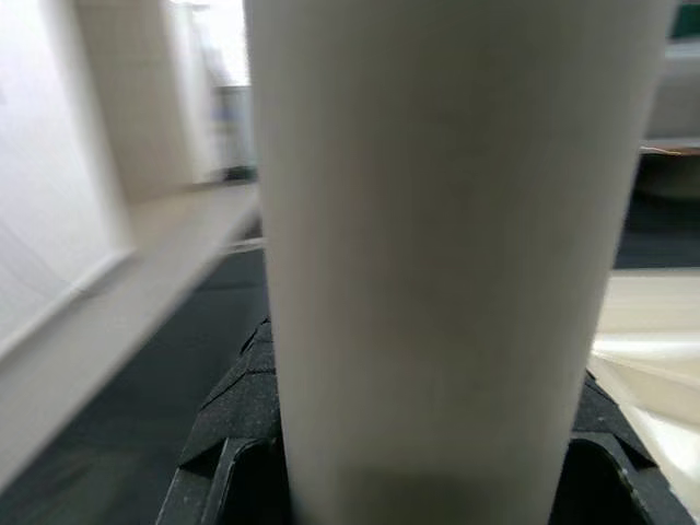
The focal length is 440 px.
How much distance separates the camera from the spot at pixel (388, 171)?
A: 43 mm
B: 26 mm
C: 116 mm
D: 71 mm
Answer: A
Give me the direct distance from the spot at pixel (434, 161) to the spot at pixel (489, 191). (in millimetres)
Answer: 6 mm
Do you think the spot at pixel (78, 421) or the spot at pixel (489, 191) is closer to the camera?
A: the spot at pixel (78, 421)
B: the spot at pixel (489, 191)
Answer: B
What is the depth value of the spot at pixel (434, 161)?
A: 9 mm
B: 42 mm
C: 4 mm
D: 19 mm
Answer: B
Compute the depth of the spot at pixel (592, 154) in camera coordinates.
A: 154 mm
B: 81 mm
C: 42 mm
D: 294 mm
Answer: C
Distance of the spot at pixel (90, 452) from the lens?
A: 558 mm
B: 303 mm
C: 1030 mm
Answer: B
